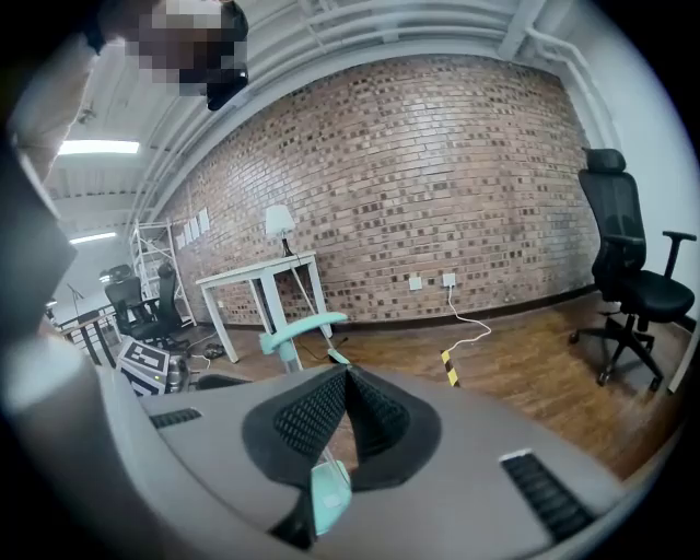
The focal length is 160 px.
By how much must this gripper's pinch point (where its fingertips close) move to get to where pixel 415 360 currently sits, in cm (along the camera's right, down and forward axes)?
(40.4, 44.6, 81.1)

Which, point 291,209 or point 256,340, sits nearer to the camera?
point 291,209

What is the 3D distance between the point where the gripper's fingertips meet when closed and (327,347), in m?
1.250

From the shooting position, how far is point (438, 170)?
3.103ft

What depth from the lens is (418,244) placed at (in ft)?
3.636

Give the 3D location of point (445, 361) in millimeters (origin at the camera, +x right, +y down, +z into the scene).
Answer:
(557, 482, 831)

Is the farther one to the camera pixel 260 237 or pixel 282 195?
pixel 260 237

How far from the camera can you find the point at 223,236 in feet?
5.126

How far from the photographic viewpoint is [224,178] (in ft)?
4.545

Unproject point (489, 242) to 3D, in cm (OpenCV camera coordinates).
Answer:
(99.3, -26.2, 96.4)

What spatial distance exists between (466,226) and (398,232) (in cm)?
48.7

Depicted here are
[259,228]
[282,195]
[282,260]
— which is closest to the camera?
[282,260]

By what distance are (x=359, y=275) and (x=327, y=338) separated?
530 millimetres

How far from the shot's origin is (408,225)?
1097 mm

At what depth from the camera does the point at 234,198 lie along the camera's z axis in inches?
55.35

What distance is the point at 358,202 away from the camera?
114.4 centimetres

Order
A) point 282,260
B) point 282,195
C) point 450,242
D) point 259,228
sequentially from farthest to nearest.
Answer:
point 259,228, point 282,195, point 450,242, point 282,260

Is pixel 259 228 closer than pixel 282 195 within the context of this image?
No

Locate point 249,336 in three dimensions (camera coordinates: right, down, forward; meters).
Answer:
(-1.113, 0.639, 1.628)

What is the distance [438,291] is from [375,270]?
49.4 cm

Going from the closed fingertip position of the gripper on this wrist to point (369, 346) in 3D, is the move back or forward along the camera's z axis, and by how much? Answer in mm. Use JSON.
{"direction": "forward", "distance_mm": 1062}

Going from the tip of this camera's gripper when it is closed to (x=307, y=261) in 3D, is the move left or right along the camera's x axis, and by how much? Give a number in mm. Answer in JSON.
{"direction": "left", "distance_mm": 302}

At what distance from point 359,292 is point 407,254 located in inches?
18.54

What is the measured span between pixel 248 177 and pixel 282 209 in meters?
0.779

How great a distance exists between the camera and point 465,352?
84.3 centimetres

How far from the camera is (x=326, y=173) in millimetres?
1141

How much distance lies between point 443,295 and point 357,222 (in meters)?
0.844
